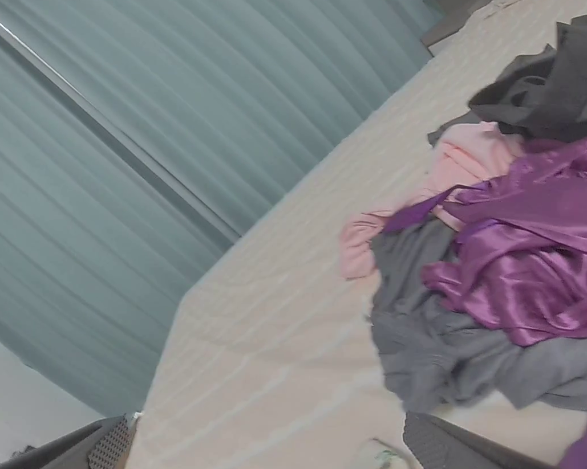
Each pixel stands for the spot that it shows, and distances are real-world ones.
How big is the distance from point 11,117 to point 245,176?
124.5 centimetres

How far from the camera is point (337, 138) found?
137.2cm

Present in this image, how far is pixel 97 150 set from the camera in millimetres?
1191

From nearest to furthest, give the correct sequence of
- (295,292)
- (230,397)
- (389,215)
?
(389,215) < (230,397) < (295,292)

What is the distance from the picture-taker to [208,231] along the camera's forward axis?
1.393m

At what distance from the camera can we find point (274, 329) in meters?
0.425

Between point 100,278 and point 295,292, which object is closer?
point 295,292

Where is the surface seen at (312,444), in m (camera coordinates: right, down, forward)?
(0.021, 0.183, 0.221)

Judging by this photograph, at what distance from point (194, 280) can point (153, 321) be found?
362mm

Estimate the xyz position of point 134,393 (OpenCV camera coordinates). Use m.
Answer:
(-1.034, 1.028, 1.581)

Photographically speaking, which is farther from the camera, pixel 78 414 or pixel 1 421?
pixel 78 414

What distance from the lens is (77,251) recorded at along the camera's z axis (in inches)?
51.15

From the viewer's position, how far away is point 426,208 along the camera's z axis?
268 mm

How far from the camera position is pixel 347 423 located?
21.6 centimetres

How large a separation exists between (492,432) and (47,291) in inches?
75.69

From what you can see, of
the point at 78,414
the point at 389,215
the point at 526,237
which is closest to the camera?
the point at 526,237

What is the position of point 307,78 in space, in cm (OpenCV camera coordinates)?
(7.2, -70.3, 127.9)

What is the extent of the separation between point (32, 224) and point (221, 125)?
1121 mm

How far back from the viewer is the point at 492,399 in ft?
0.500

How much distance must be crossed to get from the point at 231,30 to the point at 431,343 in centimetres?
143.0

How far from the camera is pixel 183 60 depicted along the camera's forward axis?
1.161 m

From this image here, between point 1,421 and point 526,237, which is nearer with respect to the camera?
point 526,237

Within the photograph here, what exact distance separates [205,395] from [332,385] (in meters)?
0.261
